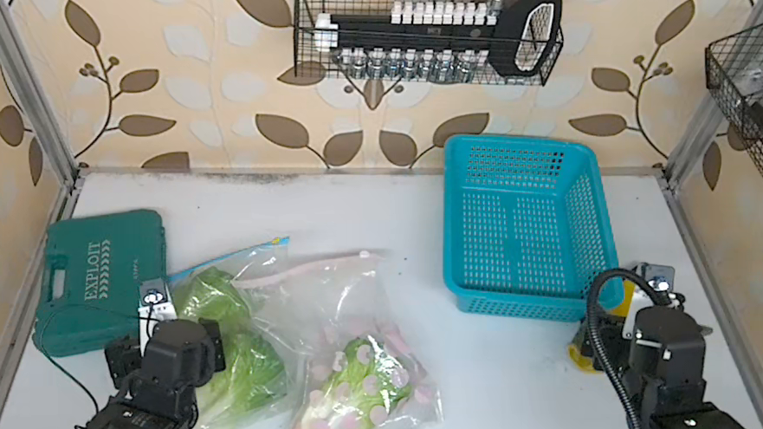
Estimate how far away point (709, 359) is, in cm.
98.5
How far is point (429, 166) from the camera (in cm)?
124.2
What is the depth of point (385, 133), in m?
1.20
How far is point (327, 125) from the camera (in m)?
1.18
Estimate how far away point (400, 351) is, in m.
0.89
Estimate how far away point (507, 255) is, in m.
1.11
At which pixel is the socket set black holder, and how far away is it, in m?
(517, 31), 0.849 m
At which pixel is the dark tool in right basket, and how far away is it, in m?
(759, 116), 0.773 m
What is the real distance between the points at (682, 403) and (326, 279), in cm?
50.9
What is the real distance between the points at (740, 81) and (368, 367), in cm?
64.6
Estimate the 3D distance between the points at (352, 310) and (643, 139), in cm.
66.3
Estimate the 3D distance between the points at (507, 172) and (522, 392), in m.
0.41
